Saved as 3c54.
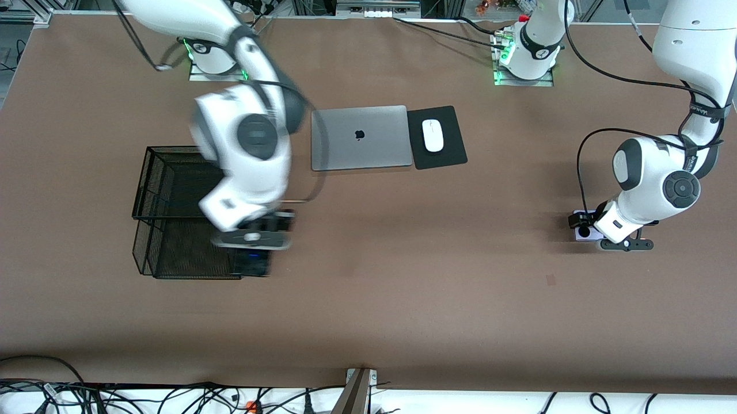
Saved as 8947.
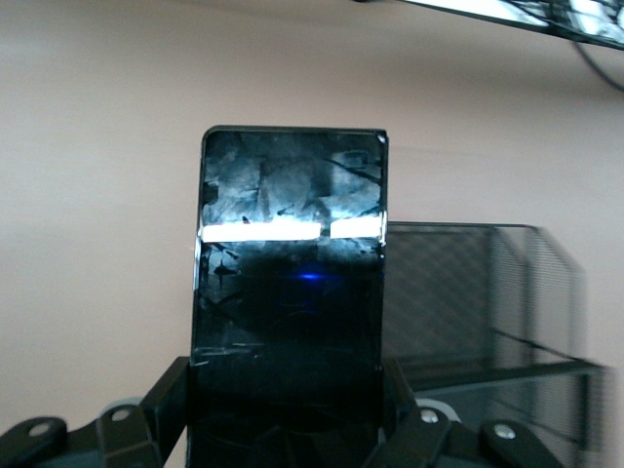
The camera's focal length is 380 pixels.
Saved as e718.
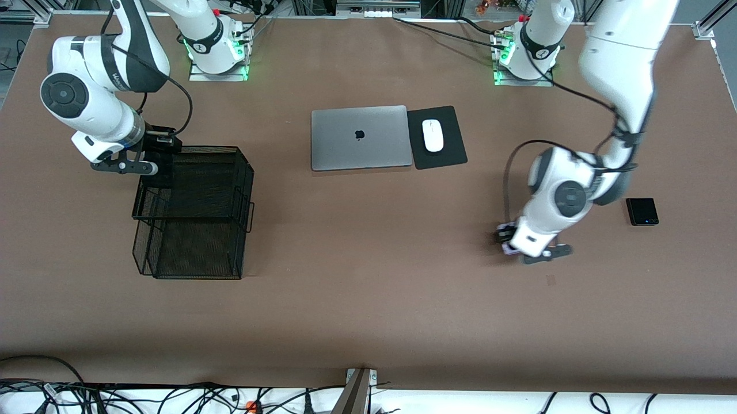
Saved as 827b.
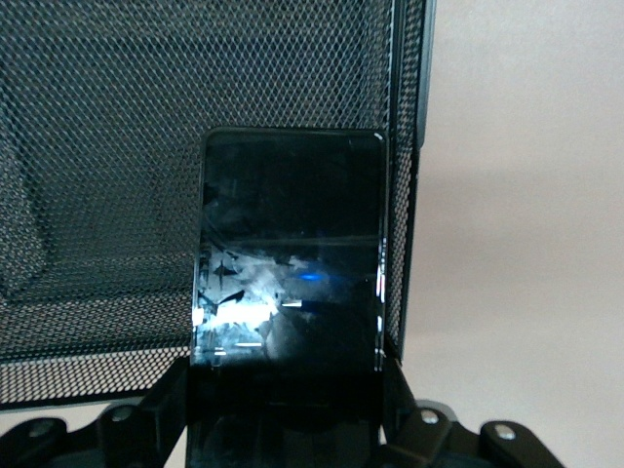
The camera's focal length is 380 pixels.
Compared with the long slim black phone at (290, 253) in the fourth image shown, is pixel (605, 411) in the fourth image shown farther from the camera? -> Yes
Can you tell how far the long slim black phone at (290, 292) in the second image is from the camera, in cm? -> ~14 centimetres
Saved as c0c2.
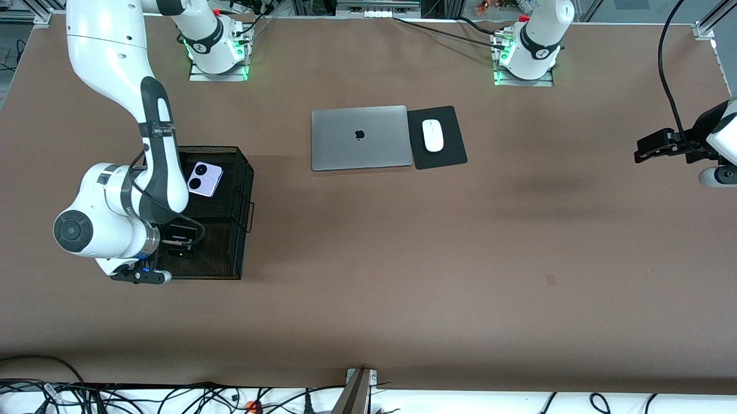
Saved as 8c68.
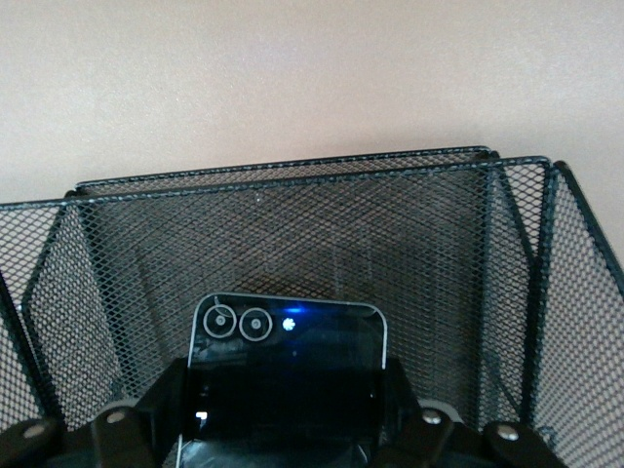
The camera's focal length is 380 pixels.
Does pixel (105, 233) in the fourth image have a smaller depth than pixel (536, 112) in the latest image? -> No
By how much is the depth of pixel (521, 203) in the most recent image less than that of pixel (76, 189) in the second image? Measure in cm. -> 17 centimetres
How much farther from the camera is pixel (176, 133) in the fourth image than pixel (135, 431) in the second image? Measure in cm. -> 18 centimetres
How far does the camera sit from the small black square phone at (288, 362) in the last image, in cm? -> ~14 centimetres
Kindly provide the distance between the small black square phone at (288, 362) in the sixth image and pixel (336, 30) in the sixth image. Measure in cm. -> ~17 centimetres
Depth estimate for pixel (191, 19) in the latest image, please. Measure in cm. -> ~20 centimetres
